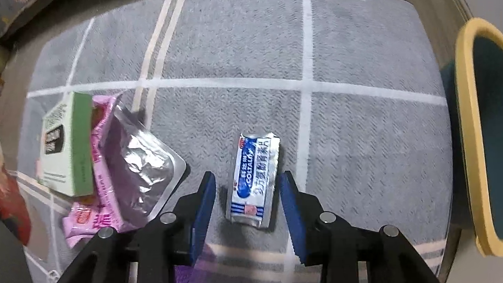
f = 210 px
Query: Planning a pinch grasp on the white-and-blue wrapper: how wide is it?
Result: Probably around 2.6 cm.
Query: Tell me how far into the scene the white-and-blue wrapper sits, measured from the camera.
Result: The camera is 12.4 cm from the white-and-blue wrapper.
